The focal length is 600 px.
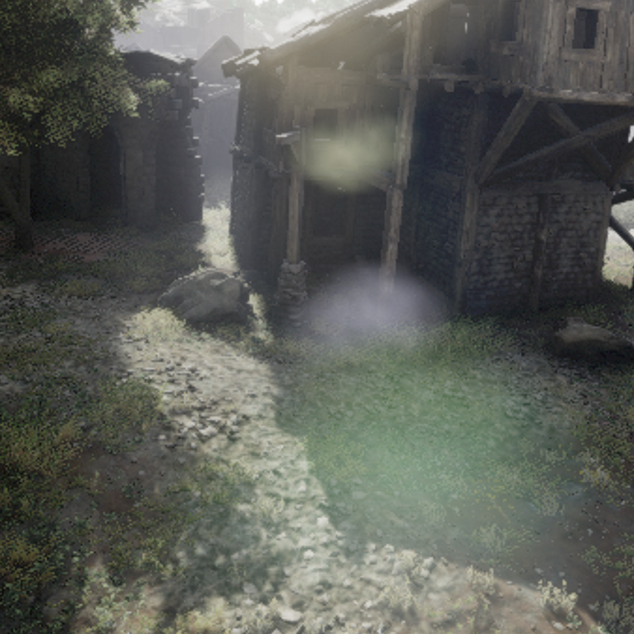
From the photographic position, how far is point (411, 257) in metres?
19.5

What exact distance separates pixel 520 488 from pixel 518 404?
9.42 ft

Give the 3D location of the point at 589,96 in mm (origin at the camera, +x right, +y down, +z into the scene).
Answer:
(6716, -5406, 13644)

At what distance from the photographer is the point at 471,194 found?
16078 millimetres

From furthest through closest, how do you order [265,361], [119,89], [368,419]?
[119,89] > [265,361] > [368,419]

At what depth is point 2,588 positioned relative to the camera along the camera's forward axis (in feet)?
28.1

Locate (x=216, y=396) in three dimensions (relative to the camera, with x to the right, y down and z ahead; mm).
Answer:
(-1936, 1476, 12456)

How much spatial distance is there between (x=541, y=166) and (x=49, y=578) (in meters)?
14.9

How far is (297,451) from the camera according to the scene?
11.4 metres

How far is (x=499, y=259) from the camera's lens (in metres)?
17.2

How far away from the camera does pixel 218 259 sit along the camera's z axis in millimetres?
20264

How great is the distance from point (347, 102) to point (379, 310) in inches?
239

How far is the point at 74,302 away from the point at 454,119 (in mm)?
11453

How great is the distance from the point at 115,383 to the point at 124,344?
1.80 m

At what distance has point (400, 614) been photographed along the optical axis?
8.43m

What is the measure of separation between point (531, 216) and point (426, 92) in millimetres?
4911

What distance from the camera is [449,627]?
8268 millimetres

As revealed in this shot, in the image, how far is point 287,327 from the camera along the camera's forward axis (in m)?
16.2

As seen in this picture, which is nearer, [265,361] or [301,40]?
[265,361]

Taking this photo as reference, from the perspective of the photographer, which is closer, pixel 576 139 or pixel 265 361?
pixel 265 361

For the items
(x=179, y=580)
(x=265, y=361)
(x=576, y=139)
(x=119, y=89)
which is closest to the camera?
(x=179, y=580)

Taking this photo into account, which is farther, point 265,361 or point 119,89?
point 119,89

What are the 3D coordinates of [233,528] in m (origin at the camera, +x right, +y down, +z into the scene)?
(-1.20, 3.05, 9.67)
